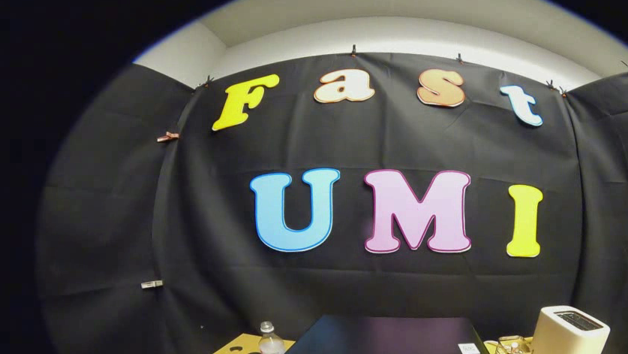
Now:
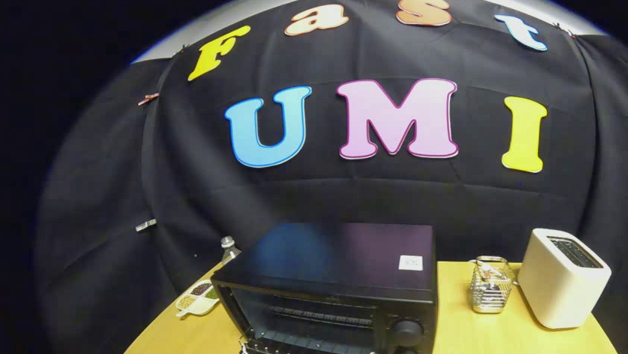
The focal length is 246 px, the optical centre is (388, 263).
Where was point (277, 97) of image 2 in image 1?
[305, 176]
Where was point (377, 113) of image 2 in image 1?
[401, 207]
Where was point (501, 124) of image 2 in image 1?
[506, 213]
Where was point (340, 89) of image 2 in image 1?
[367, 178]
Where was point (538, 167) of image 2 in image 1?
[536, 252]
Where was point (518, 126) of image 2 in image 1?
[519, 214]
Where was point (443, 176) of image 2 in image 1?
[457, 269]
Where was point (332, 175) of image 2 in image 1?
[356, 267]
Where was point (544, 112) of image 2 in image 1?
[540, 196]
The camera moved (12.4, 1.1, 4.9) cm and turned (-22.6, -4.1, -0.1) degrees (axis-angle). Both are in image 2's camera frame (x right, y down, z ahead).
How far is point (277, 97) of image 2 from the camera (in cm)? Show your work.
In image 1: (305, 176)
Lens distortion: too large to triangulate
Estimated depth ~ 54.0 cm
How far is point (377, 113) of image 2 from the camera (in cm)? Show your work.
In image 1: (401, 207)
Lens distortion: too large to triangulate
Estimated depth ~ 59.5 cm
